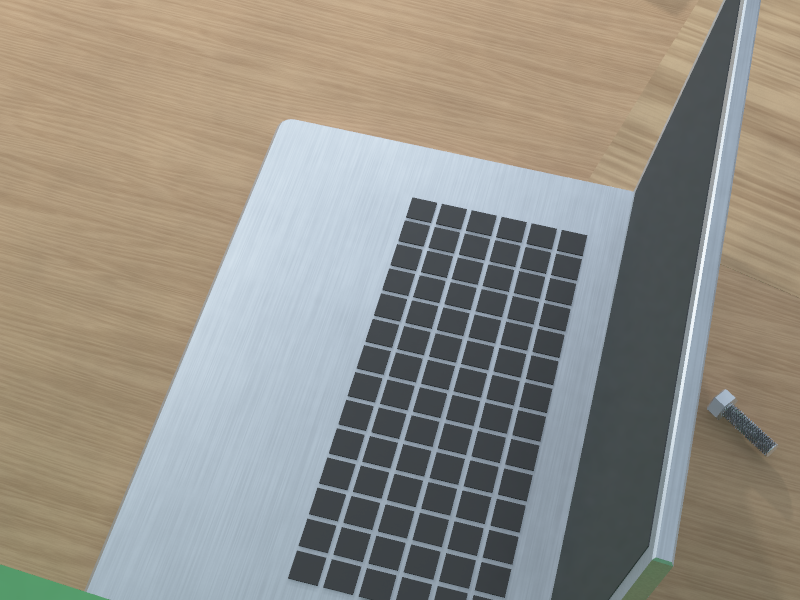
How far into the scene is the laptop at (442,372), counting from the camera? Answer in a sentence. Answer: Seen from the camera, the laptop at (442,372) lies at a depth of 789 mm.
How much distance separates the camera from the bolt at (740,421)? Answer in a sentence. Answer: The camera's distance to the bolt at (740,421) comes out to 778 mm.
Range to the point at (366,540)? Answer in a sentence. Answer: Seen from the camera, the point at (366,540) lies at a depth of 728 mm.
Taking depth into account, what's the distance between the bolt at (740,421) and the laptop at (442,372)? Answer in a sentence. Answer: Between the bolt at (740,421) and the laptop at (442,372), the distance is 170 mm.
Which is closest to the camera between the point at (762,30) and the point at (237,442)? Answer in a sentence. Answer: Between the point at (237,442) and the point at (762,30), the nearer to the camera turns out to be the point at (237,442).
